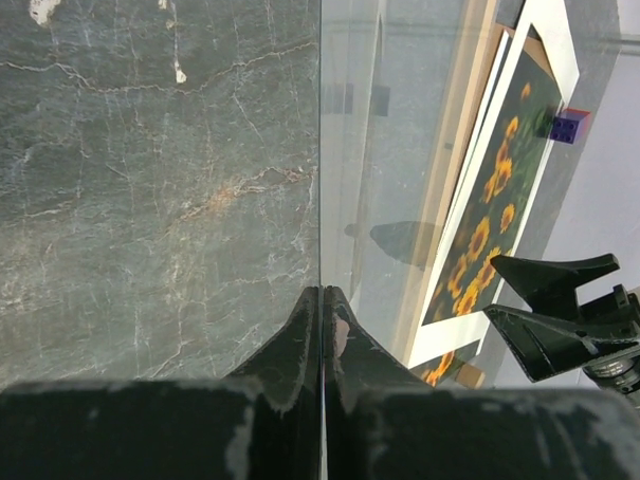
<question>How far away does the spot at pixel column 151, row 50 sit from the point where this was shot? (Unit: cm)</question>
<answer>15.9 centimeters</answer>
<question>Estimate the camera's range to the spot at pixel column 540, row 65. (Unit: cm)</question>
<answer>47.3 centimeters</answer>
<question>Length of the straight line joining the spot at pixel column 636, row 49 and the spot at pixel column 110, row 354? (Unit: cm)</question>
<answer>100.3 centimeters</answer>
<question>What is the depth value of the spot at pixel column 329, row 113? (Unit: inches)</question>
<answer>9.6 inches</answer>
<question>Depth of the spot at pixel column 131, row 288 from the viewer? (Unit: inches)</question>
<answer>7.3 inches</answer>
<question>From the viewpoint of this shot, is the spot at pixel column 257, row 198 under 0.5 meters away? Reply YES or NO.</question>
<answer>YES</answer>
